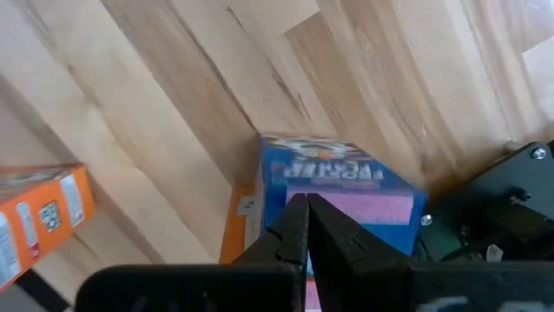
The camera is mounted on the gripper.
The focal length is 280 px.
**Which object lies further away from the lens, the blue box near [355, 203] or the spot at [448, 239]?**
Probably the spot at [448, 239].

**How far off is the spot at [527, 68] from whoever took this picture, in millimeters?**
231 mm or so.

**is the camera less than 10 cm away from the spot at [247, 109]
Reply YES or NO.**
NO

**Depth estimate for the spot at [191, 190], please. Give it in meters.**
Roughly 0.237 m.

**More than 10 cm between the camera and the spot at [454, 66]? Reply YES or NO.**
YES

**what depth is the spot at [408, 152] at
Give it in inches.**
The camera is 9.5 in from the spot at [408, 152].

